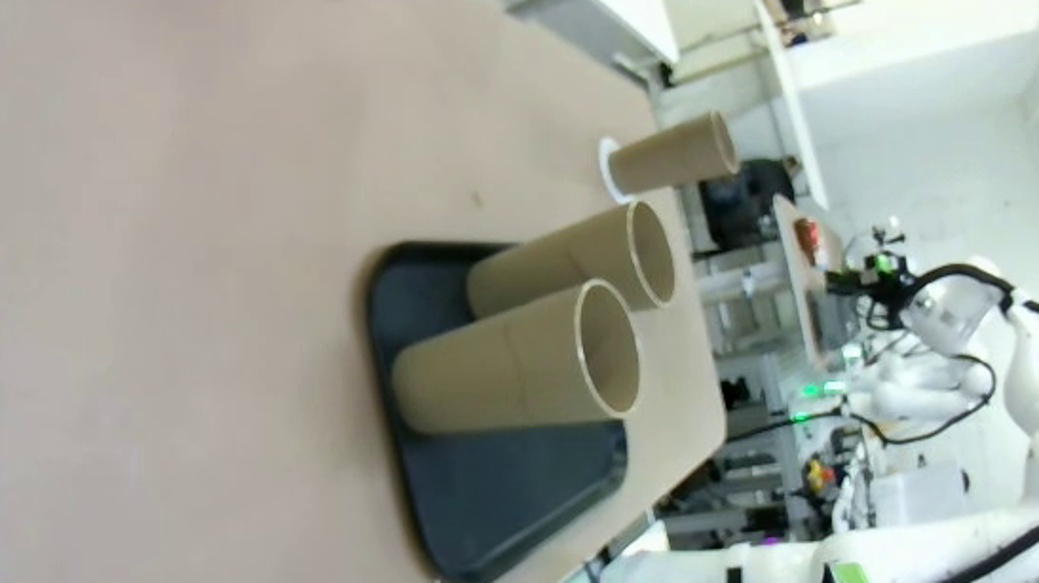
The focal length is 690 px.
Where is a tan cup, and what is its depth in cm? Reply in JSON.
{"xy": [553, 359], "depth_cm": 39.2}
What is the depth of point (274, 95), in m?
0.416
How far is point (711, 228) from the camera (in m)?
3.553
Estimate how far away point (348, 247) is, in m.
0.460
